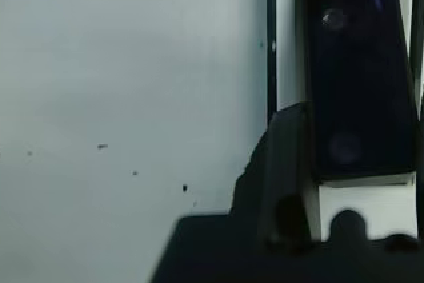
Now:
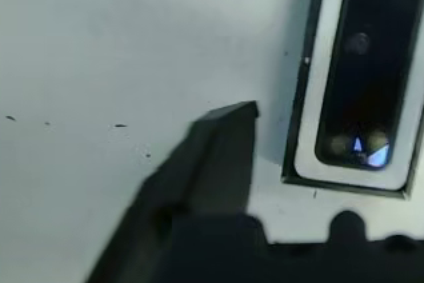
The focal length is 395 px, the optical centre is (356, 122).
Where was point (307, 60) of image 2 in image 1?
[273, 45]
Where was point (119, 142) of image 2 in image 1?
[104, 163]
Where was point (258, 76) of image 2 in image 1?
[232, 74]
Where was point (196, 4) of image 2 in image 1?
[156, 9]
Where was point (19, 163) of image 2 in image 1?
[12, 198]
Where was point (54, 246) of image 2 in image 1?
[59, 277]
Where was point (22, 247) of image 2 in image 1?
[29, 282]
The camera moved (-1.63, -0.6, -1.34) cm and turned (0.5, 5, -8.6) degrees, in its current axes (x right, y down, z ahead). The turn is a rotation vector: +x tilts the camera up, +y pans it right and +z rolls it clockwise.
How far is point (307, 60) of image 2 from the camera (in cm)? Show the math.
Match in image 1: (273, 45)
Lens distortion: small
Corrected for the turn = (273, 45) rotated by (-0.5, -5, 8.6) degrees = (249, 33)
Parallax in x = 249 - 307 = -58 px
Pixels from centre = 249 - 356 = -107 px
Depth = (focal length × move right - pixels from centre × move ahead) / parallax = (395 × (-1.63) - (-107) × (-1.34)) / (-58) = (-643.85 - 143.38) / (-58) = -787.23 / (-58) = 13.6 cm
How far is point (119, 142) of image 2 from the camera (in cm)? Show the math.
Match in image 1: (104, 163)
Lens distortion: small
Corrected for the turn = (104, 163) rotated by (-0.5, -5, 8.6) degrees = (49, 126)
Parallax in x = 49 - 119 = -70 px
Pixels from centre = 49 - 356 = -307 px
Depth = (focal length × move right - pixels from centre × move ahead) / parallax = (395 × (-1.63) - (-307) × (-1.34)) / (-70) = (-643.85 - 411.38) / (-70) = -1055.23 / (-70) = 15.1 cm
